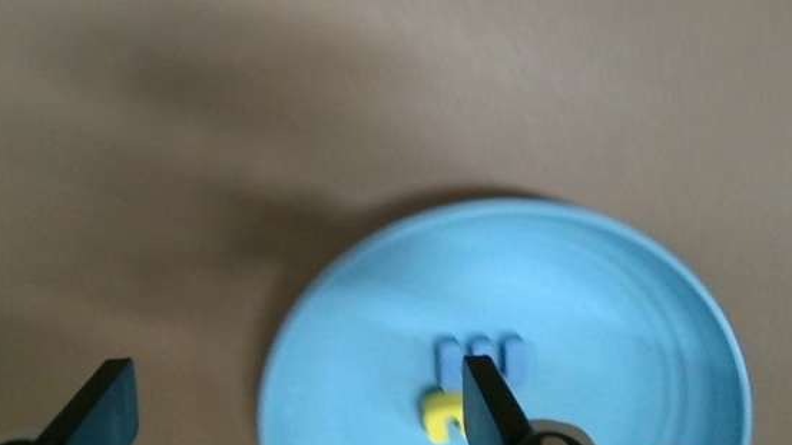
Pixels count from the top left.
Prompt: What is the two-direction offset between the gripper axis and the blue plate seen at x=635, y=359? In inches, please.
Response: Right 5.5in / down 1.3in

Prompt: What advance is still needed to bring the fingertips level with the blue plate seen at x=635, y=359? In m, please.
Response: ~0.067m

